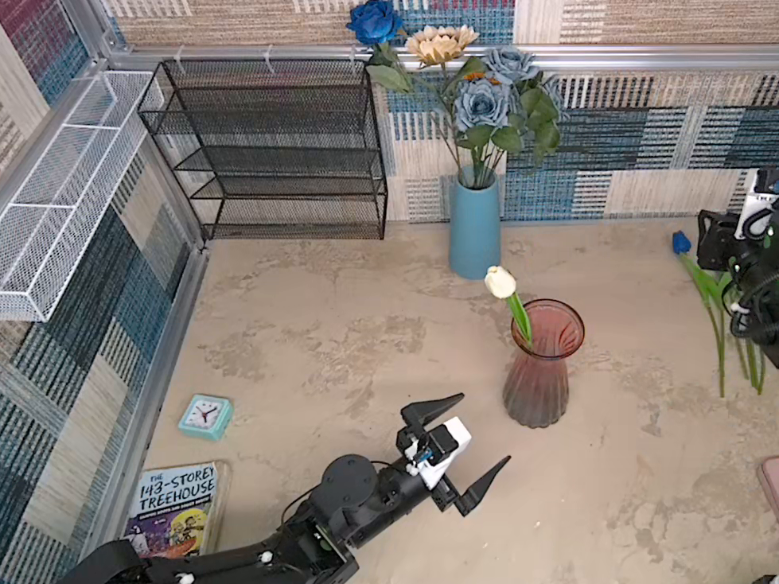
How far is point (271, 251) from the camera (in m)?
1.21
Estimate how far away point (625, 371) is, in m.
1.02
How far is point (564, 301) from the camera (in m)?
0.84
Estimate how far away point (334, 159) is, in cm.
116.3
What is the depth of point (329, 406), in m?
0.99
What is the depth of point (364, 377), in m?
1.01
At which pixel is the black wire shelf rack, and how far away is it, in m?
(262, 149), 1.129 m
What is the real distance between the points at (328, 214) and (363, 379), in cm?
40.7
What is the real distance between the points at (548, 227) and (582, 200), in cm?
9.0
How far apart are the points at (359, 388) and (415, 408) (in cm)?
29.8
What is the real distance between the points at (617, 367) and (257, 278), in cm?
68.8
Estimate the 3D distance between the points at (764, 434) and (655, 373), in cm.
18.7
